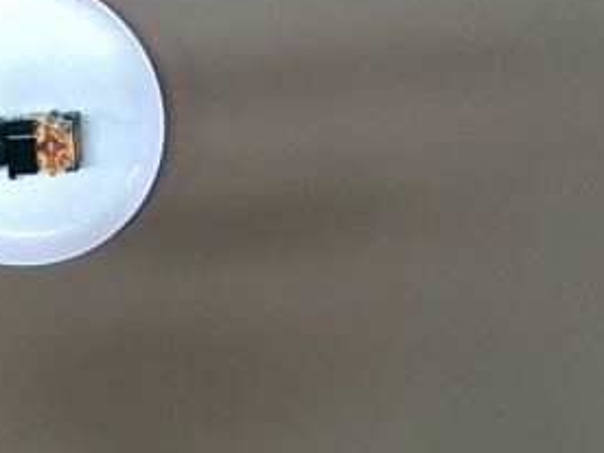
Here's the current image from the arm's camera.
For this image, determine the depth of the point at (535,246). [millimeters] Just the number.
556
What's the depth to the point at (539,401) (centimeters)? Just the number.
59.0
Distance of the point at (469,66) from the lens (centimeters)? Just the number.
51.8
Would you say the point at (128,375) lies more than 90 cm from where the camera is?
No.
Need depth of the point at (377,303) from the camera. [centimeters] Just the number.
56.0
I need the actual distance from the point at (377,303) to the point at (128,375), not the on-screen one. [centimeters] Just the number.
17.1
